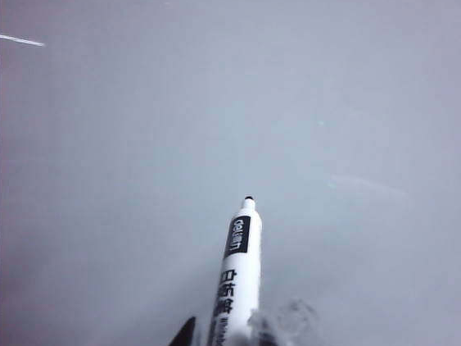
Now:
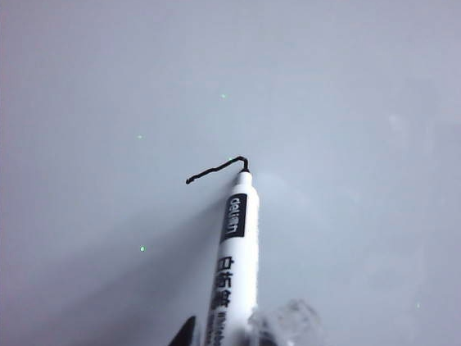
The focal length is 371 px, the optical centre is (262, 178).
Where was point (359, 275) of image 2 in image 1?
[444, 342]
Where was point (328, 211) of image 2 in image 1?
[411, 285]
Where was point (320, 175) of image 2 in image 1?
[401, 254]
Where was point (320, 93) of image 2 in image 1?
[394, 188]
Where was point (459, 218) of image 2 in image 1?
out of view
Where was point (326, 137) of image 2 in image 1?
[403, 223]
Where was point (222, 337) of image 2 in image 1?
on the gripper
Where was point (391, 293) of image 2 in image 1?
out of view
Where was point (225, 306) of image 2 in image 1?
on the gripper
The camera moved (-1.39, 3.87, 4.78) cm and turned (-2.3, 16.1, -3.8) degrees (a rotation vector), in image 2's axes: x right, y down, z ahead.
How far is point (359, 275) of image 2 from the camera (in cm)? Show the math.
In image 1: (444, 342)
Lens distortion: small
Corrected for the turn = (444, 342) rotated by (2.3, -16.1, 3.8) degrees = (317, 319)
Disparity in y = 319 - 275 = 44 px
Pixels from centre = 319 - 178 = 141 px
Depth = (focal length × move down - pixels from centre × move ahead) / disparity = (371 × 3.87 - 141 × 4.78) / 44 = (1435.77 - 673.98) / 44 = 761.79 / 44 = 17.3 cm
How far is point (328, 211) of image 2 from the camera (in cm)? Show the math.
In image 1: (411, 285)
Lens distortion: small
Corrected for the turn = (411, 285) rotated by (2.3, -16.1, 3.8) degrees = (292, 268)
Disparity in y = 268 - 211 = 57 px
Pixels from centre = 268 - 178 = 90 px
Depth = (focal length × move down - pixels from centre × move ahead) / disparity = (371 × 3.87 - 90 × 4.78) / 57 = (1435.77 - 430.2) / 57 = 1005.57 / 57 = 17.6 cm
